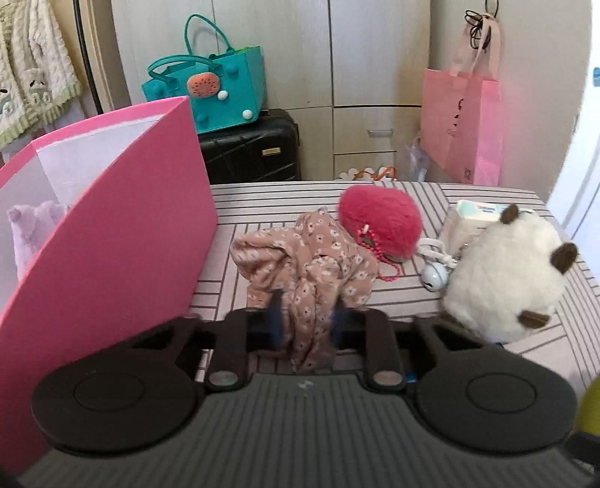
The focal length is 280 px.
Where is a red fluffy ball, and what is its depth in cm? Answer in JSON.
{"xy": [379, 222], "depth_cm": 17.8}
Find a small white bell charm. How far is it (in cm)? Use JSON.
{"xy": [433, 276], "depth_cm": 16.6}
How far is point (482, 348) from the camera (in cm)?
6.3
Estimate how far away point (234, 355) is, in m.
0.069
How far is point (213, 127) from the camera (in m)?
0.702
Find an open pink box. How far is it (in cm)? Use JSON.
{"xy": [113, 244], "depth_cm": 9.6}
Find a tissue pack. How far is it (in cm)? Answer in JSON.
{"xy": [473, 218], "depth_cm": 16.5}
